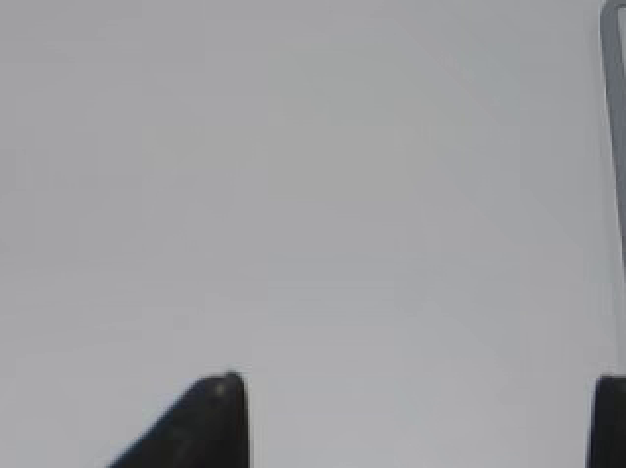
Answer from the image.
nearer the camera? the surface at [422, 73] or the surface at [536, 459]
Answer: the surface at [536, 459]
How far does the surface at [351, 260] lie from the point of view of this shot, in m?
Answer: roughly 0.421 m
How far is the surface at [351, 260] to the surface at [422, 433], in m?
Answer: roughly 0.087 m
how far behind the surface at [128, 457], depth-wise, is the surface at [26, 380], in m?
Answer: roughly 0.305 m
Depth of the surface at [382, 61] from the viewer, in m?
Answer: roughly 0.497 m
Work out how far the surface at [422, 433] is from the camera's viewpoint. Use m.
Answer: roughly 0.368 m
